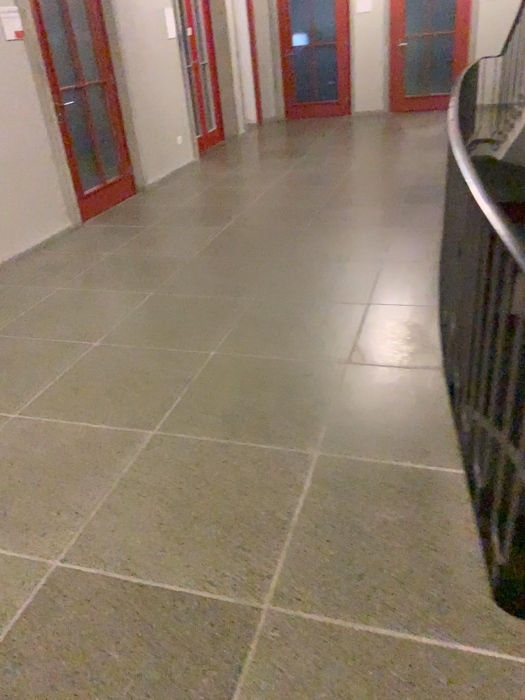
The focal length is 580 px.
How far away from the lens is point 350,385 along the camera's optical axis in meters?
2.57

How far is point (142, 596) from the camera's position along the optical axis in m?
1.69

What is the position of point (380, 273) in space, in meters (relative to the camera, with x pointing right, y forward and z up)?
(0.74, 3.64, 0.43)

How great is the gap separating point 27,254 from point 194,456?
3.06 m

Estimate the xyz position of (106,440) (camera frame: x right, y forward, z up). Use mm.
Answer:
(-632, 2377, -400)

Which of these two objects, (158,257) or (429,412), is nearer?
(429,412)

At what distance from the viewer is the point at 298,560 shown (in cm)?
175

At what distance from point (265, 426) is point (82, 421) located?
0.81 meters

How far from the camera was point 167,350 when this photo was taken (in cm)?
303

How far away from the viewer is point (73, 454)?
2316 mm

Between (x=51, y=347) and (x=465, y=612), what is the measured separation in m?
2.44

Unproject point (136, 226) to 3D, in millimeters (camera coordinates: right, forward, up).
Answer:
(-1068, 4988, 989)

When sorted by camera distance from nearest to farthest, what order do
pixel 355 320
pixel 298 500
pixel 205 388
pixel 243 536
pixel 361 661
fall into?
pixel 361 661 → pixel 243 536 → pixel 298 500 → pixel 205 388 → pixel 355 320

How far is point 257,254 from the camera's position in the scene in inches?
163

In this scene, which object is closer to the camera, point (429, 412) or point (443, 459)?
point (443, 459)

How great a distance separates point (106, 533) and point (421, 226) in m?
3.37

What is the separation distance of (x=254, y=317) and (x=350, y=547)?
67.1 inches

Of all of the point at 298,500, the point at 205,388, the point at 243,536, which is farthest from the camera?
the point at 205,388

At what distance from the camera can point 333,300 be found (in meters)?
3.36

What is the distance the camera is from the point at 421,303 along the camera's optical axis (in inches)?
127

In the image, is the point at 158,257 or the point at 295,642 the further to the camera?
the point at 158,257

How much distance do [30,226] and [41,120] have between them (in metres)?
0.83

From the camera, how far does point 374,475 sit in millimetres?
2043
